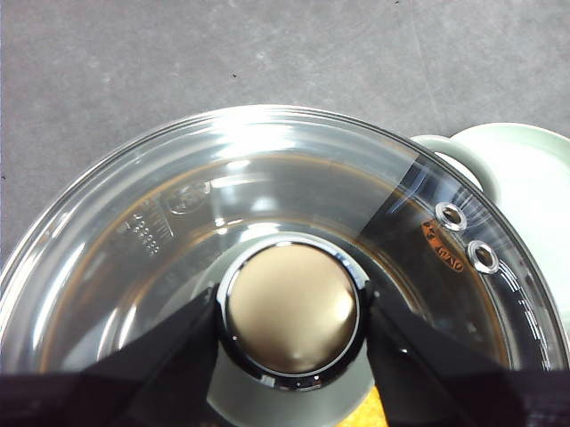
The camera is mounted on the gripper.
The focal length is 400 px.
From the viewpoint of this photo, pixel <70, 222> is 0.188 m away.
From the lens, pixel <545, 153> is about 0.391 m away.
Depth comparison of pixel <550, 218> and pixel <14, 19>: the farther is pixel <14, 19>.
